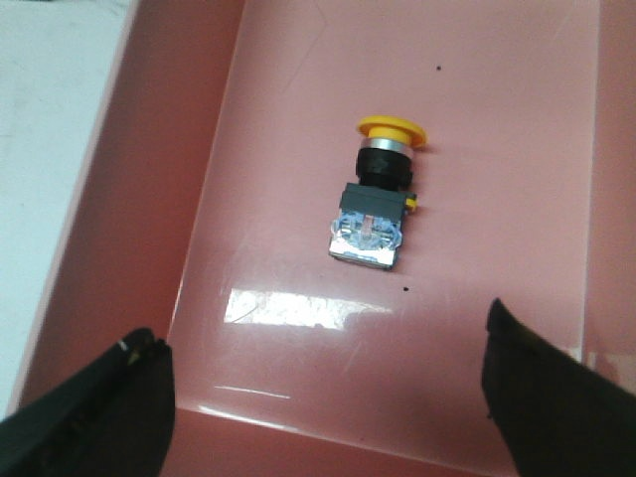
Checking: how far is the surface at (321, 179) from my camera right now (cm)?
28.9 cm
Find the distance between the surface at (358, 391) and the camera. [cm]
25.9 cm
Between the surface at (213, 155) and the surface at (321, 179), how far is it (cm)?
6.9 cm
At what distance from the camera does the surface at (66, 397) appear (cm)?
8.3 cm
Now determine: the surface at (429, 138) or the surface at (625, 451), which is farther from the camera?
The surface at (429, 138)
